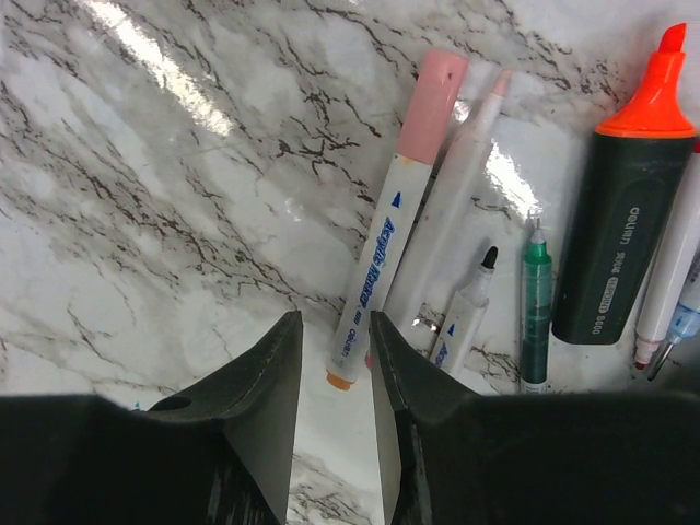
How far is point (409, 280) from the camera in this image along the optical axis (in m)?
0.149

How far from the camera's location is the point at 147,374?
0.184 m

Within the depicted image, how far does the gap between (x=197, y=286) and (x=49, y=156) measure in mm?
66

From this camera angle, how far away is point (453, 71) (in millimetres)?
121

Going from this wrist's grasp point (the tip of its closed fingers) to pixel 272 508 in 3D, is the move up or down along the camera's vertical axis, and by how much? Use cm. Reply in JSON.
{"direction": "down", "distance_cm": 3.3}

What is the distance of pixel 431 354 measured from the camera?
16.9 cm

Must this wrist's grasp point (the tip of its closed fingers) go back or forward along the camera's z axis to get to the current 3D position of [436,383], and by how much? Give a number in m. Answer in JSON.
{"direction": "back", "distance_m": 0.064}

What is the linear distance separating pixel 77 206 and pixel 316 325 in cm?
9.7

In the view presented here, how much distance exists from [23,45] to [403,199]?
0.126 metres

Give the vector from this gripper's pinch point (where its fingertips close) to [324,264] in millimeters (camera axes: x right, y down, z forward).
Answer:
(-4, -20, 7)

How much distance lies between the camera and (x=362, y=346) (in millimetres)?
160

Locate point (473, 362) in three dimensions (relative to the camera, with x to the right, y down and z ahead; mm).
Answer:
(48, 39, 171)

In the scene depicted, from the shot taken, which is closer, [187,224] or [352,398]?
[187,224]

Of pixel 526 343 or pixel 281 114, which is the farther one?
pixel 526 343

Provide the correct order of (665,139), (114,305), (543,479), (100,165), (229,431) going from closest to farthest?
1. (543,479)
2. (229,431)
3. (665,139)
4. (100,165)
5. (114,305)

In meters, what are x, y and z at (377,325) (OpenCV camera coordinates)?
(0.007, 0.018, 0.128)

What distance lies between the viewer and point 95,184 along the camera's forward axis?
0.148 meters

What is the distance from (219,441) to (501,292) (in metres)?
0.124

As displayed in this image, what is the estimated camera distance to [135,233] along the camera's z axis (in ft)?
0.511

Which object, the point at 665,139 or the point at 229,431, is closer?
the point at 229,431

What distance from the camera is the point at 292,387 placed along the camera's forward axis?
0.394 feet

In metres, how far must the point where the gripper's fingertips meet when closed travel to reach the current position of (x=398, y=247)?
0.034

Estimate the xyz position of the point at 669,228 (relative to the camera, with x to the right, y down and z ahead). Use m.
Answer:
(0.103, -0.012, 0.138)

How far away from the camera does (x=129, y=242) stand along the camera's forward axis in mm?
157

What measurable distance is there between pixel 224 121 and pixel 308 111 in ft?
0.090

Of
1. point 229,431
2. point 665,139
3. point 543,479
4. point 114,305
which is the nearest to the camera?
point 543,479

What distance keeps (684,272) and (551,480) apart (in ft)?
0.482
